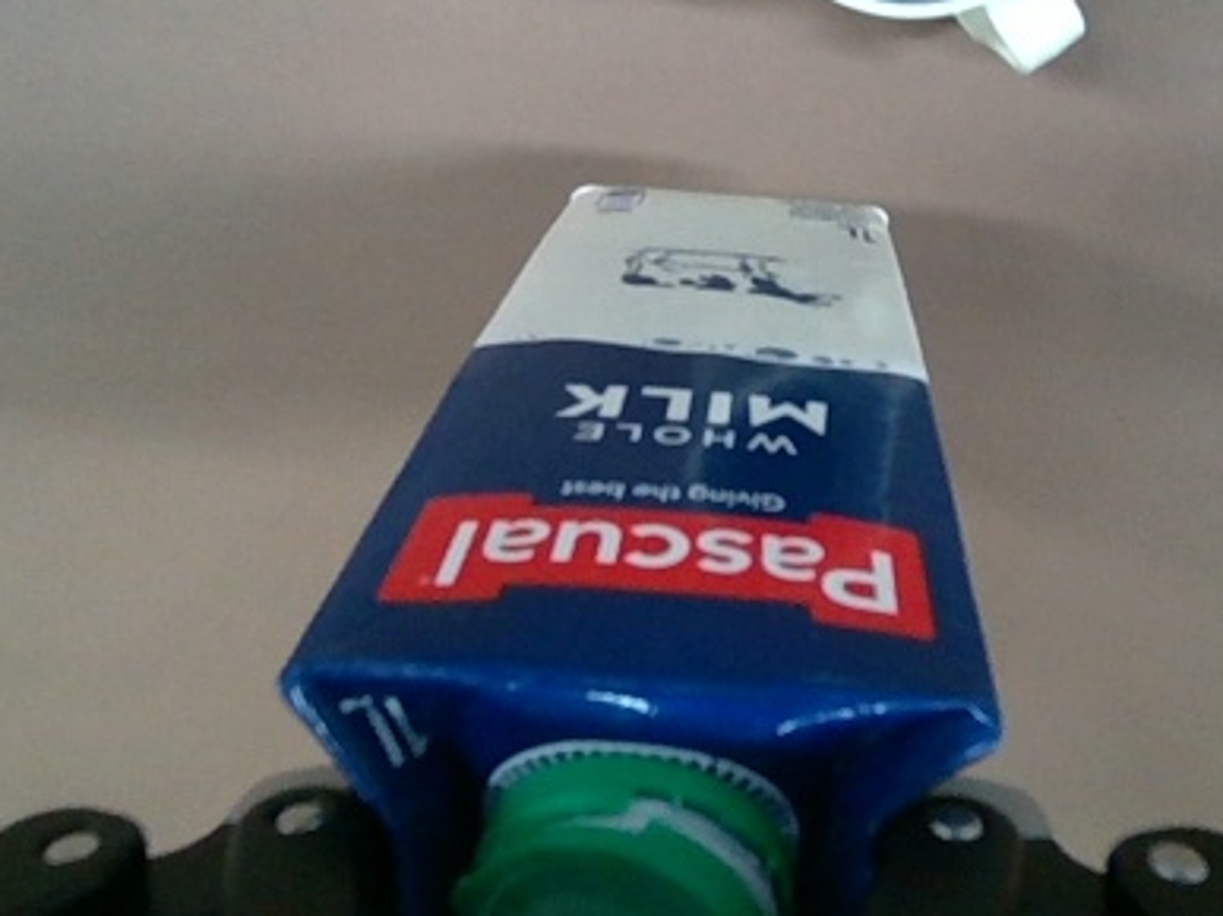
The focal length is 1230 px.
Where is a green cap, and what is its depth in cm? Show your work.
Pixel: (620, 901)
Opposite edges: (456, 892), (788, 892)
Size in pixels = 788 - 456 = 332 px
True size ≈ 3.2 cm
Depth = focal length · true size / size in pixels = 1230 · 3.2 / 332 = 11.9 cm
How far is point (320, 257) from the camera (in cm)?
38.4
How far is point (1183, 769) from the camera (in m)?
0.465
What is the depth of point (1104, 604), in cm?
43.7
